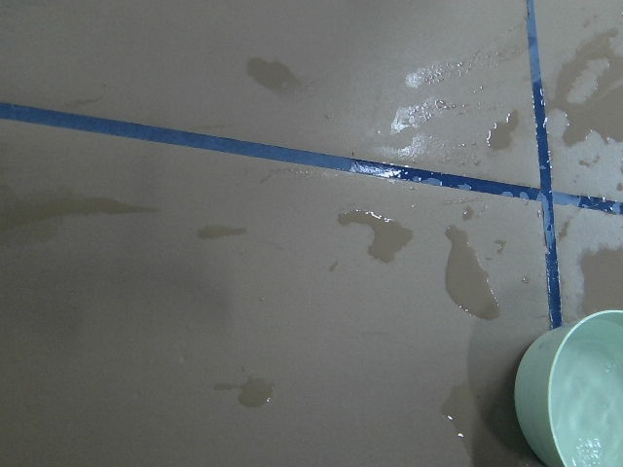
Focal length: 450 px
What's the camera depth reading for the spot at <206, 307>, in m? 0.266
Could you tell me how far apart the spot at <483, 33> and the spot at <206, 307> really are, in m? 0.305
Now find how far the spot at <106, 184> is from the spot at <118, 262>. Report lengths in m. 0.047
